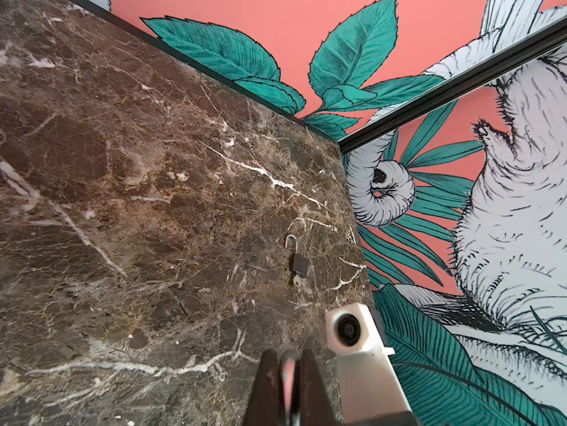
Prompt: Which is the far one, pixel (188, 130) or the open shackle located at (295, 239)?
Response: the open shackle located at (295, 239)

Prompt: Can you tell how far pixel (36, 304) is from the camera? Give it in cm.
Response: 22.3 centimeters

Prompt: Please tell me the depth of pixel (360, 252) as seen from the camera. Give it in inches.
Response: 25.4 inches

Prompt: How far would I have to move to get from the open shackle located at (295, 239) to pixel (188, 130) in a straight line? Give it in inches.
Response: 9.1 inches

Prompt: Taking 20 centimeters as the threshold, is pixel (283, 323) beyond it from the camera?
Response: yes

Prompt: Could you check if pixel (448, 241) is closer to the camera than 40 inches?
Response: yes

